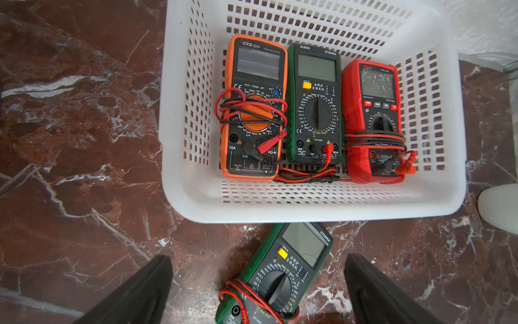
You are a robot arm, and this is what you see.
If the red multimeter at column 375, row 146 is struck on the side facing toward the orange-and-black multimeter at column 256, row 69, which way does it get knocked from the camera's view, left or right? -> right
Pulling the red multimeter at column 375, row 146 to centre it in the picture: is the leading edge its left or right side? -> left
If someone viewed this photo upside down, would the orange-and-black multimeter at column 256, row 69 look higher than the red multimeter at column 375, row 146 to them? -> no
